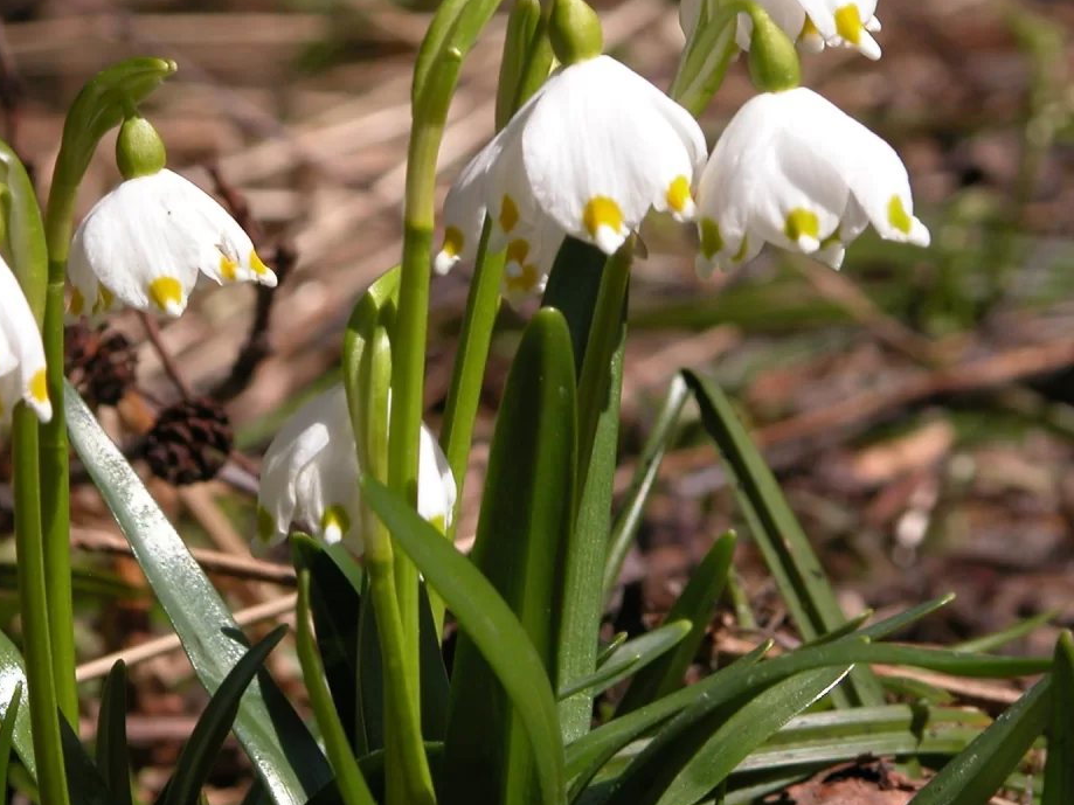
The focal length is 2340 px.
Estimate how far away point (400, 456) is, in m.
0.236
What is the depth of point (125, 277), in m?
0.236
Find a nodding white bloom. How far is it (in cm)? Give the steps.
Location: (575, 169)
Endpoints: (435, 262), (684, 110)
Span in the image = √((684 - 435)² + (262 - 110)²) = 292 px
True span ≈ 2.9 cm
Distance from the camera = focal length × true span / span in the image = 2340 × 2.9 / 292 = 23.2 cm
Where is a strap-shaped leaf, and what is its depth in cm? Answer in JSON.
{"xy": [87, 802], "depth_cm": 26.0}
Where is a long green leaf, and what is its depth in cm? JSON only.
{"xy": [534, 605], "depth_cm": 25.2}
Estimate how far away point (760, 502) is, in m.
0.341
